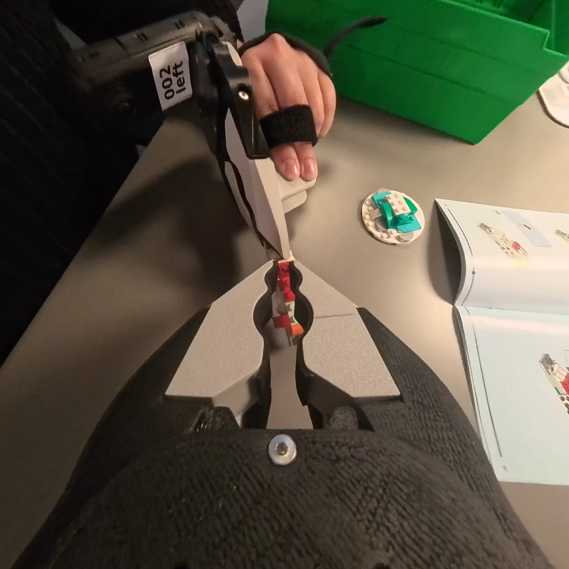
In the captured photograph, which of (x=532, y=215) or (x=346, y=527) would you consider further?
(x=532, y=215)

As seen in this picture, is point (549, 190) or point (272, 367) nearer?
point (272, 367)

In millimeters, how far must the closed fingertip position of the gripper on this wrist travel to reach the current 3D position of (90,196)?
203

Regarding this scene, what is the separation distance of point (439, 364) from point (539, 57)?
0.916ft

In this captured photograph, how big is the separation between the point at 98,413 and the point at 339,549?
0.194 metres

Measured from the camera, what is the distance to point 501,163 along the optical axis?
28.5 cm

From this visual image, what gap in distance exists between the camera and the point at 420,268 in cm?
22.6

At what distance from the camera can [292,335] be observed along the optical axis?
16.4 centimetres

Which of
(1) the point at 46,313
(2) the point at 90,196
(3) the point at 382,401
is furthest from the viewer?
(2) the point at 90,196

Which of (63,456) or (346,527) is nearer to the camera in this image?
(346,527)

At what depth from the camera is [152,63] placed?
0.161m

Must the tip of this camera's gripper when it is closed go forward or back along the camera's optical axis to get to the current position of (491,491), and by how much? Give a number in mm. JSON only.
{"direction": "back", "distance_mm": 106}

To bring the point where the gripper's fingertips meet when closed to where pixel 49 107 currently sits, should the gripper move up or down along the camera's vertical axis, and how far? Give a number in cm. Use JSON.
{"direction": "up", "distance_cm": 11.7}

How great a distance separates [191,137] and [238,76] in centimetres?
14.9

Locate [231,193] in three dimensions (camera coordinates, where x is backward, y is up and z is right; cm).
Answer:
(-21.8, 8.3, -4.9)

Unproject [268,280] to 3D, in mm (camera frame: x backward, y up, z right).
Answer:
(-118, 2, -8)

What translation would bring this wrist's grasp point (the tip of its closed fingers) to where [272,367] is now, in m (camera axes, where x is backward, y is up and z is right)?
(-0.032, -0.078, -0.009)

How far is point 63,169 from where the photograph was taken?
0.635ft

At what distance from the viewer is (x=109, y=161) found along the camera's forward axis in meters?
0.235

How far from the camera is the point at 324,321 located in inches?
3.50

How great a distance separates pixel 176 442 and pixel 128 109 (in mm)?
219

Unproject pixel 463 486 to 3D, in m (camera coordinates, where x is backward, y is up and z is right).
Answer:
(-0.047, -0.040, 0.035)

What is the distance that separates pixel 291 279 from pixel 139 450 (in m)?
0.092

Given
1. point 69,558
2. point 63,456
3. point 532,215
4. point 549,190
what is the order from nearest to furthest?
point 69,558 < point 63,456 < point 532,215 < point 549,190

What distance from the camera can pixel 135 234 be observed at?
0.218 m

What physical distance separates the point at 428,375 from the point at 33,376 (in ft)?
0.812

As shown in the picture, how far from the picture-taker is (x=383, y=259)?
227 mm
